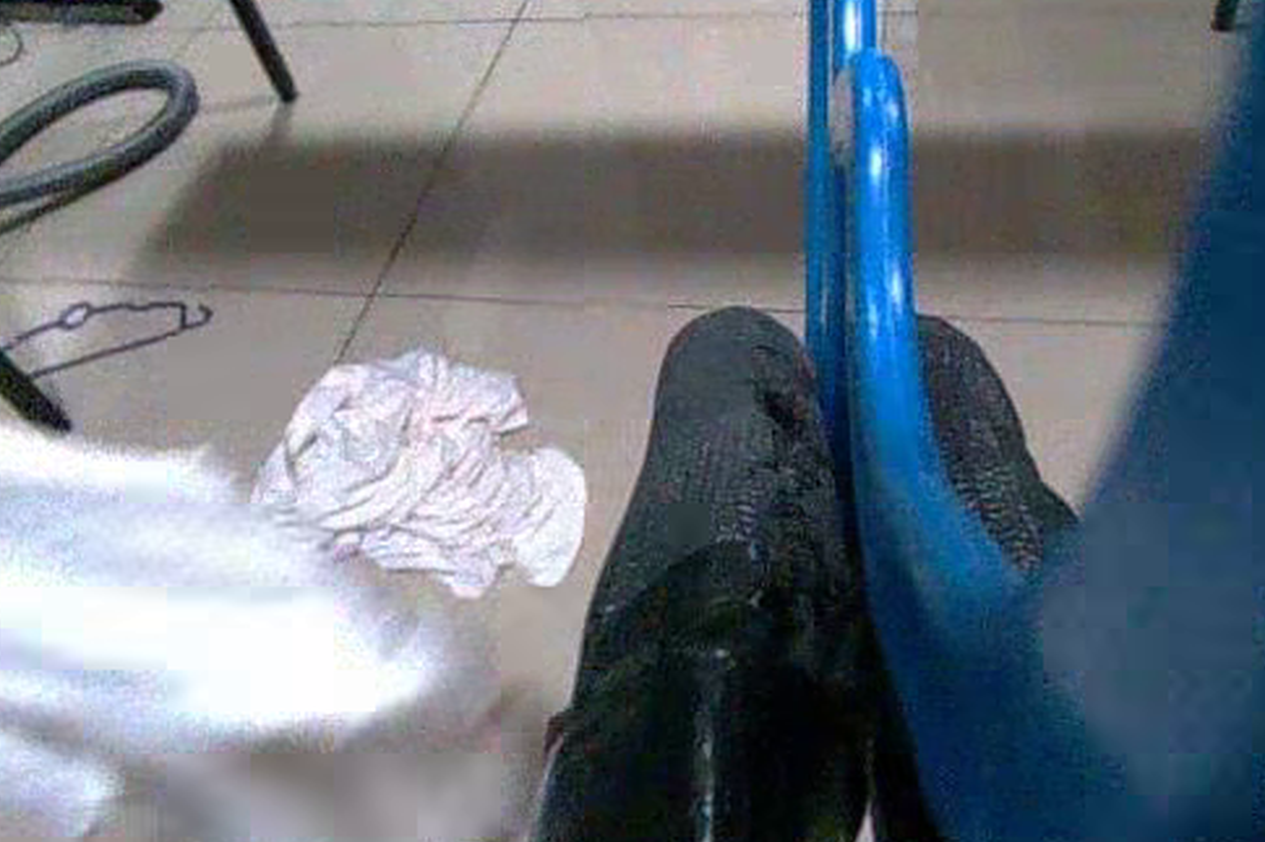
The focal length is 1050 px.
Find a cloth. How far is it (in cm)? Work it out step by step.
Pixel: (395, 462)
Edges: (399, 568), (467, 368)
Apparent size = sqrt((467 - 399)^2 + (568 - 368)^2) = 211 px
Real size: about 21.9 cm
Distance = focal length * real size / apparent size = 1050 * 21.9 / 211 = 109.0 cm
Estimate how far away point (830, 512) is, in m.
0.068
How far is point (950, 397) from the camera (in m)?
0.073
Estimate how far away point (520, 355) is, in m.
1.130
